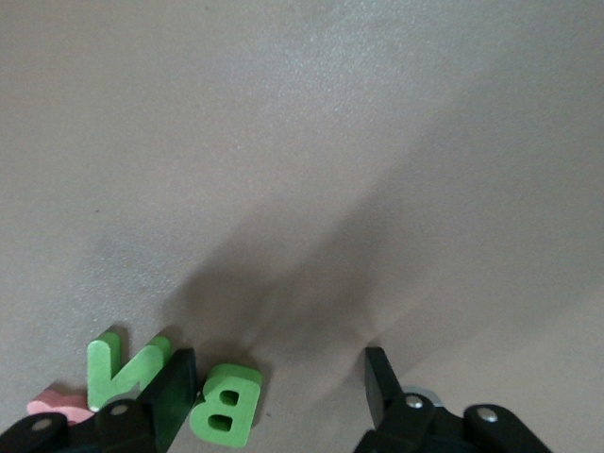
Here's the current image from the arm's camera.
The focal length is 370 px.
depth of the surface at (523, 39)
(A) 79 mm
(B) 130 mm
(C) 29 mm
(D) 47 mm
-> B
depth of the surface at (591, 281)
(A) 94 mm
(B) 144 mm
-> B
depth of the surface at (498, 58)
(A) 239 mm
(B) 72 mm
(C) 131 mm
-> C
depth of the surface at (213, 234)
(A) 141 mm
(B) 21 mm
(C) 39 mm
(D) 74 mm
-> A
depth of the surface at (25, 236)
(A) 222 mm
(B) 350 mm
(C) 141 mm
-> C
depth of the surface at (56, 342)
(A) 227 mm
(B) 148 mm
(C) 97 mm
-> B
